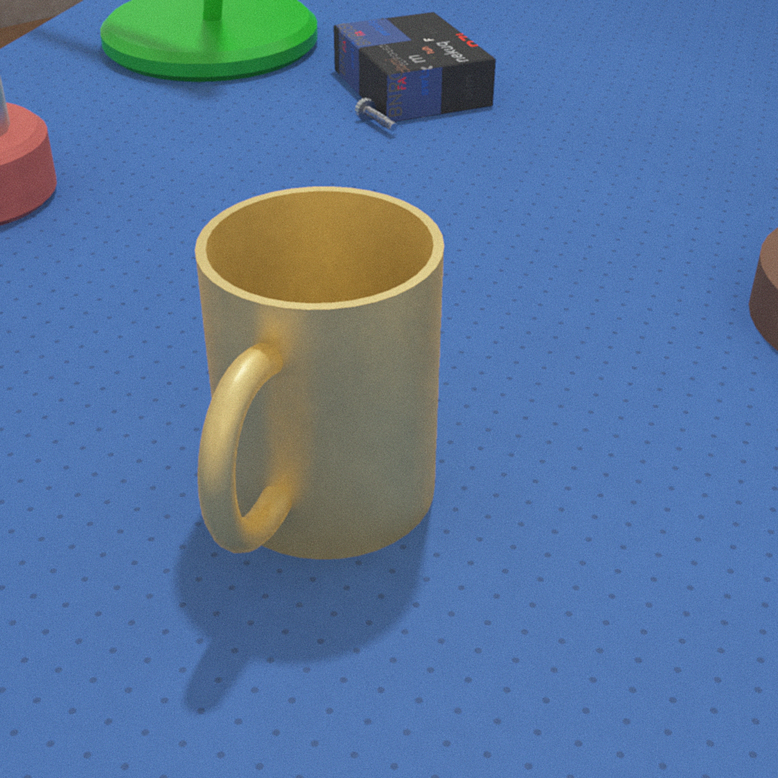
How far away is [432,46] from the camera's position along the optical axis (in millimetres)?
644

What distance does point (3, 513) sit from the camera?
0.37m

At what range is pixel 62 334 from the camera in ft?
1.50

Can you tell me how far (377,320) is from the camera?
0.31m

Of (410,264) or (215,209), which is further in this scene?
(215,209)

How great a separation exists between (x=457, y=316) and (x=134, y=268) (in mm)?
146

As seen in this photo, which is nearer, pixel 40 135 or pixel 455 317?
pixel 455 317

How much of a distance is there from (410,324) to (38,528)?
14.5 centimetres

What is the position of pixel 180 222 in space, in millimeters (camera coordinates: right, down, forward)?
(-98, -79, 534)

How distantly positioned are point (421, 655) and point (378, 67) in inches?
15.27

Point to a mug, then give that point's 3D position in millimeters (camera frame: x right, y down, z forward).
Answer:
(319, 371), at (-19, -5, 313)

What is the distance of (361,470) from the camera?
0.34 metres

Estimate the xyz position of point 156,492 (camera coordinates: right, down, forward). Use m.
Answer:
(-0.078, 0.035, 0.381)

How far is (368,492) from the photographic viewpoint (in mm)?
343

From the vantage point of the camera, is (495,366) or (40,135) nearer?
(495,366)

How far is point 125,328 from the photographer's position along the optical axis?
461 mm

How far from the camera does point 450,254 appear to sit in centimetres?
51.1

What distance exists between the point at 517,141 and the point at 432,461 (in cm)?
29.3
